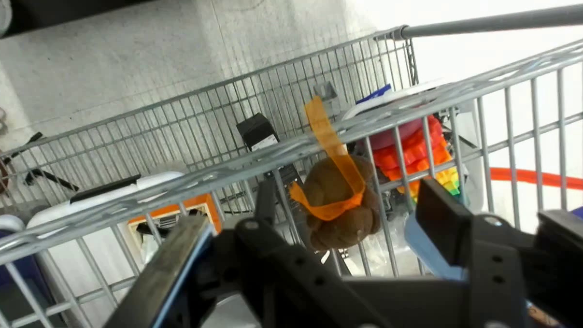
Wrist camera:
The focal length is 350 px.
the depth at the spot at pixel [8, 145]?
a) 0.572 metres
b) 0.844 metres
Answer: b) 0.844 metres
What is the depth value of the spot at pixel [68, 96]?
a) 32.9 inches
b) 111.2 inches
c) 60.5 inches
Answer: a) 32.9 inches
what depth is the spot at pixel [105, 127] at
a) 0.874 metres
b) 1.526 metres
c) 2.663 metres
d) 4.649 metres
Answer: a) 0.874 metres
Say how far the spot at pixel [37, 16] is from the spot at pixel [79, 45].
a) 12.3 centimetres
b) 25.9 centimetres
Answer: a) 12.3 centimetres
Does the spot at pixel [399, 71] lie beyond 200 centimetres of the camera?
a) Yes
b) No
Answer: b) No
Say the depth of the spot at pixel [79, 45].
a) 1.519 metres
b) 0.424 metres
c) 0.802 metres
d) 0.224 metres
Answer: c) 0.802 metres
